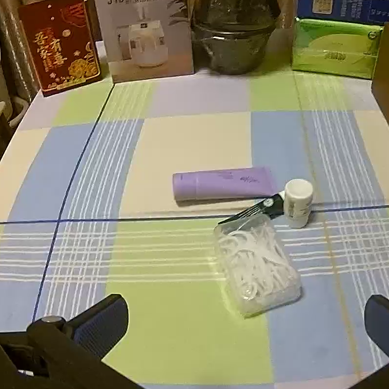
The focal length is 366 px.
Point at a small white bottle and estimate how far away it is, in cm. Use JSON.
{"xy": [298, 203], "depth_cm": 33.9}
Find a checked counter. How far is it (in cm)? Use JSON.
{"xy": [206, 338], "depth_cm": 29.2}
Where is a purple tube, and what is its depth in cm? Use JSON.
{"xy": [223, 186], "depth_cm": 37.4}
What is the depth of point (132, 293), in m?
0.318
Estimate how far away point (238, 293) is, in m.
0.298
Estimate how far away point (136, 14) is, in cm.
44.8
